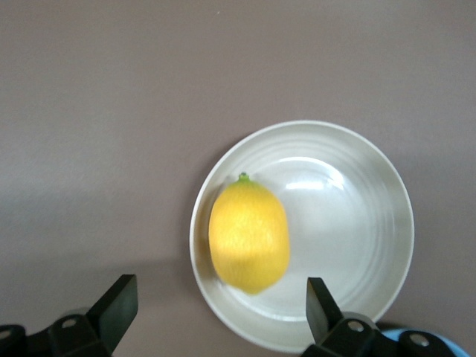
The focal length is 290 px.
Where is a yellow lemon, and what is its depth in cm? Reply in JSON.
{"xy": [249, 235], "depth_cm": 20.0}
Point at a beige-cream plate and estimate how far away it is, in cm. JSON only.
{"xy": [357, 224], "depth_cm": 26.5}
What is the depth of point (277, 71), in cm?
26.3
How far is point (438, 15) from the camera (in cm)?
28.1
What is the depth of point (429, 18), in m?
0.280
